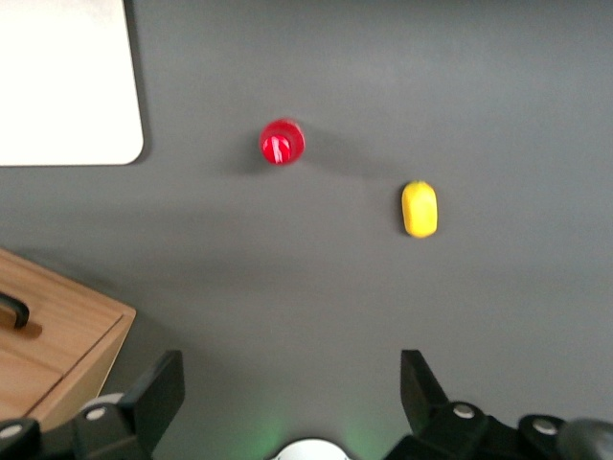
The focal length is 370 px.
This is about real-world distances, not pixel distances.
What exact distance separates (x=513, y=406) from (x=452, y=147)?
503 millimetres

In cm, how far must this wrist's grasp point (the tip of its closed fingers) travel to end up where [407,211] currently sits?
40.0

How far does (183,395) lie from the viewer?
0.486ft

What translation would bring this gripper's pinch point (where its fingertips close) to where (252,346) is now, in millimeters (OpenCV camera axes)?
(-89, 143, 468)

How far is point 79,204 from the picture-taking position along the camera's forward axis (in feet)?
1.772

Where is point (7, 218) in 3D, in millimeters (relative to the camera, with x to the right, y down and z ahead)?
(-453, -17, 544)

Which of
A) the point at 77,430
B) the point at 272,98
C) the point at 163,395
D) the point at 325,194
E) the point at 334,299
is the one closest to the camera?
the point at 77,430

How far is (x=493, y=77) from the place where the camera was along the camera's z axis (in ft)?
1.633

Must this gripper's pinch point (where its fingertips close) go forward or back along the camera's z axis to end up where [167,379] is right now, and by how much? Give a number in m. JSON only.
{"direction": "back", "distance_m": 0.030}

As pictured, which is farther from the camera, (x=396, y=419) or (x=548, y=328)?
(x=396, y=419)

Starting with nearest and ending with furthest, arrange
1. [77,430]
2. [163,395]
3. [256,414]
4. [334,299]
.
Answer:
[77,430]
[163,395]
[334,299]
[256,414]

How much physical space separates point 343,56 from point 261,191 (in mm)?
215

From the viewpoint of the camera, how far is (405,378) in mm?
138

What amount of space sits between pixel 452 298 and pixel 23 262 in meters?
0.675

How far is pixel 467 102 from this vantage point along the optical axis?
50.7cm

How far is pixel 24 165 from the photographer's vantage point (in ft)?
1.709

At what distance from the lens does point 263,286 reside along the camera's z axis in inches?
23.15

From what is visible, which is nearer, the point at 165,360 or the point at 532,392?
the point at 165,360

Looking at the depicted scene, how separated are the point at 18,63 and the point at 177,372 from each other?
546 mm

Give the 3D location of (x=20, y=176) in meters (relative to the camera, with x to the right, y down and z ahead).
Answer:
(-0.418, -0.077, 0.526)

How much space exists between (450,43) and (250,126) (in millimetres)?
288

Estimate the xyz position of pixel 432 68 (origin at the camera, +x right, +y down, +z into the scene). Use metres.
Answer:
(0.163, -0.218, 0.493)

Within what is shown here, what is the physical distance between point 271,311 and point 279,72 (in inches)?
14.27

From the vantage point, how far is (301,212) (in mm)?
551

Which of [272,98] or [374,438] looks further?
[374,438]

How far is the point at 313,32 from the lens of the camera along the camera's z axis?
0.475 metres

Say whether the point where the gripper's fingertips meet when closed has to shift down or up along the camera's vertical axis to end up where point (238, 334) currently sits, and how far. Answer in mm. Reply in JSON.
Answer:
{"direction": "down", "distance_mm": 121}
